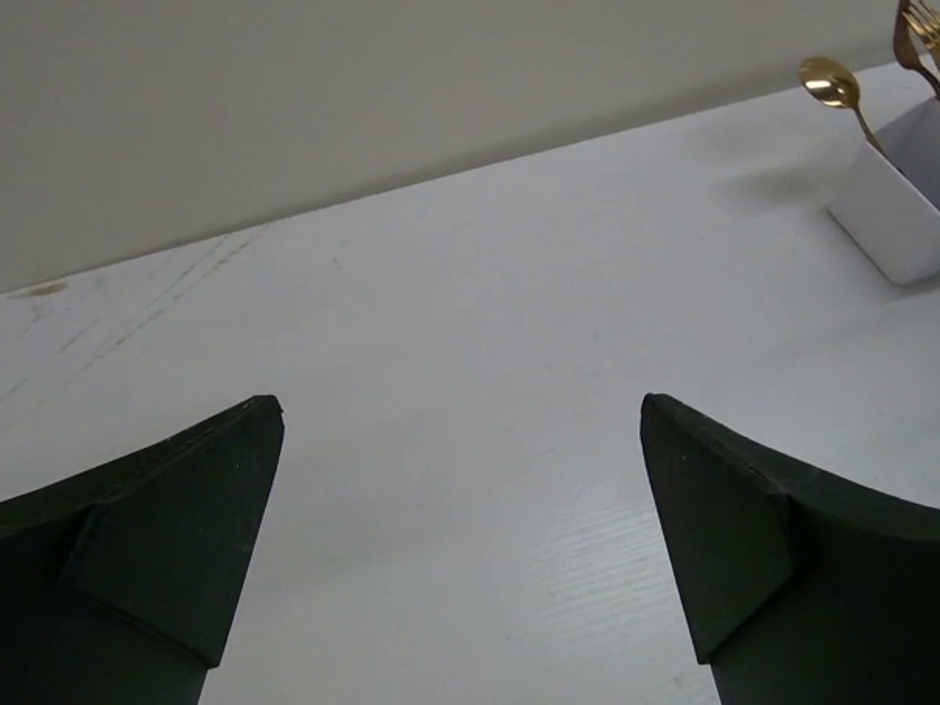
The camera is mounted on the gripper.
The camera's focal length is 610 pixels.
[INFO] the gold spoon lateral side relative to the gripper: Right
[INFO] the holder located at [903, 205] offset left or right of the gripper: Right: 30 centimeters
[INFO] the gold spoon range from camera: 43 centimeters
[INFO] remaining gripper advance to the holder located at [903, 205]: 26 centimeters
